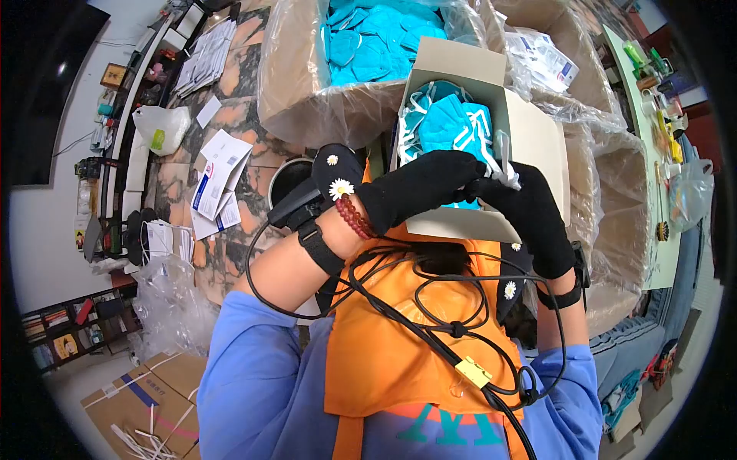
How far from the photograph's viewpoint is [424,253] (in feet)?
1.445

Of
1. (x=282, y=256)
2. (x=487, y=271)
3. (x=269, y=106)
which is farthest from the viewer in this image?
(x=269, y=106)

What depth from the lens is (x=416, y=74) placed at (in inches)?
14.78

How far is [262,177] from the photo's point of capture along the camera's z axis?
1.031 metres

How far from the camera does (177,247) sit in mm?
967

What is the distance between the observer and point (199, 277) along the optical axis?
1068 mm

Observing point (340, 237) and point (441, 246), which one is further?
point (441, 246)

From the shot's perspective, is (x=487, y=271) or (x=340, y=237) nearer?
(x=340, y=237)

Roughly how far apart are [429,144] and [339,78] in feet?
1.085

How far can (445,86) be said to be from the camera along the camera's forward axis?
1.299 ft

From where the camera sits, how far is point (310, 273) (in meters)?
0.252

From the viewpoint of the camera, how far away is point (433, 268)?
0.442 m

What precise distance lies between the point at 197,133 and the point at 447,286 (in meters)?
1.474

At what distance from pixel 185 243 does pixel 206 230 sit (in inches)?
6.41

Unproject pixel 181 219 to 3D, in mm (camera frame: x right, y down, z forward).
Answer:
(-1120, -35, 1076)

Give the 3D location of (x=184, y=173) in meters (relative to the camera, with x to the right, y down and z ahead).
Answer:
(-1.094, -0.310, 1.049)

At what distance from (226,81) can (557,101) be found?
5.027 feet

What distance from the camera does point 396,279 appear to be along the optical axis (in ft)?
1.200

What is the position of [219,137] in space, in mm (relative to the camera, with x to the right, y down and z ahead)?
(-770, -454, 970)

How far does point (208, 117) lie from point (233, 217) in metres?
0.625

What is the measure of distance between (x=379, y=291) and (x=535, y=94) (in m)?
0.559

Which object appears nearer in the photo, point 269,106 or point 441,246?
point 441,246

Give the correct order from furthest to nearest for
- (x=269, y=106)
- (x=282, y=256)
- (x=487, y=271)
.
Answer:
(x=269, y=106), (x=487, y=271), (x=282, y=256)
